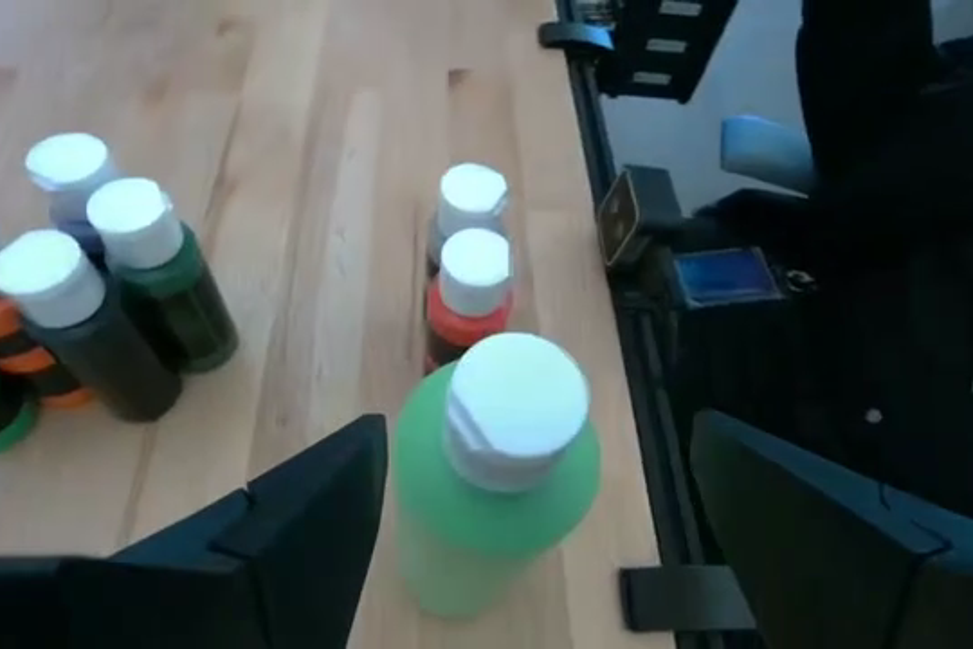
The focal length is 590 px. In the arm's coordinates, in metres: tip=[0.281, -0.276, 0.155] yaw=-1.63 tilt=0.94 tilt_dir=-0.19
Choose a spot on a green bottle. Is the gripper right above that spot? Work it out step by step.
Green bottle: at (500, 451)
Spot straight below the gripper: (535, 432)
Offset right in the image ≈ -0.007 m
Offset up in the image ≈ -0.003 m
Image right, in the arm's axes = (cos(yaw), sin(yaw)) = (cos(-1.63), sin(-1.63)) = (-0.059, -0.998)
Image up, in the arm's axes = (-sin(yaw), cos(yaw)) = (0.998, -0.059)
Move = offset right × image right + offset up × image up = -0.007 × (-0.059, -0.998) + (-0.003) × (0.998, -0.059) = (-0.003, 0.007) m
Target = tip + move = (0.281, -0.276) + (-0.003, 0.007) = (0.278, -0.269) m
Distance to move = √((-0.003)² + 0.007²) = 0.008 m
Lined up (within 0.02 m)? 0.008 < 0.02, so yes
